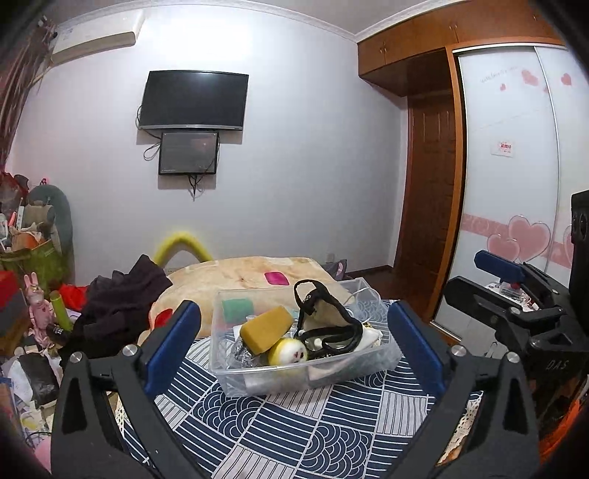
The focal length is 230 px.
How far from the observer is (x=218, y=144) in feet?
4.566

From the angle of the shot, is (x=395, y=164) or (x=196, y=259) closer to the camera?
(x=196, y=259)

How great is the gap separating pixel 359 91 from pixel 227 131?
1.294 m

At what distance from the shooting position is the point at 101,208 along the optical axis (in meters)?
1.116

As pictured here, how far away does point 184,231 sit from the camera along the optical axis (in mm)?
1443

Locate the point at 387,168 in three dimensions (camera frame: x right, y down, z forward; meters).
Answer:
(0.950, -0.707, 2.106)

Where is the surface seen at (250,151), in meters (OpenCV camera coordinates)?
(-0.314, -0.609, 1.502)

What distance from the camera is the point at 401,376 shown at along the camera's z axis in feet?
0.882

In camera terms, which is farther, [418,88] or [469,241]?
[418,88]

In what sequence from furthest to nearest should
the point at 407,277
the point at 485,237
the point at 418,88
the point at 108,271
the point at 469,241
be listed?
the point at 407,277 → the point at 418,88 → the point at 108,271 → the point at 469,241 → the point at 485,237

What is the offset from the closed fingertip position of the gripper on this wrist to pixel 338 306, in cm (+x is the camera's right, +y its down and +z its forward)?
(5.3, 4.8, 13.4)

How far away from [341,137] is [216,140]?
1045mm

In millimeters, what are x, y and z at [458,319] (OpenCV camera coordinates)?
(1051, 522, 1111)

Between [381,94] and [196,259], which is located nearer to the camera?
[196,259]

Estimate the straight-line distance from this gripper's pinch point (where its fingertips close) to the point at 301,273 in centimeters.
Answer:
84.0

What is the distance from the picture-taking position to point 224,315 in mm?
344

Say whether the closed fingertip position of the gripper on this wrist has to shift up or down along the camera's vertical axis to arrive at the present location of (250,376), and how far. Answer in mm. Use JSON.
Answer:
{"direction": "down", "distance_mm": 119}

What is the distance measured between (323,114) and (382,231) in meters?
1.335

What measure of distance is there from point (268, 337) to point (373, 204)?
2.100 m

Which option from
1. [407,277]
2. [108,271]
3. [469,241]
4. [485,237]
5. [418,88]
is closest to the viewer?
[485,237]

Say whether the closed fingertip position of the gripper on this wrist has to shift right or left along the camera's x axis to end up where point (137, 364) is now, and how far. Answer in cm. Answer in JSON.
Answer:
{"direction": "left", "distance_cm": 5.9}

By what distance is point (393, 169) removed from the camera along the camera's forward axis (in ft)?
7.047

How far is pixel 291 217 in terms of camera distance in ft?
5.836

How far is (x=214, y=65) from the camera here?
3.914 ft

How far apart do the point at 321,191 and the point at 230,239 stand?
82.3 cm

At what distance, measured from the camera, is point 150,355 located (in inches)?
2.60

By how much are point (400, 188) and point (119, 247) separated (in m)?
2.629
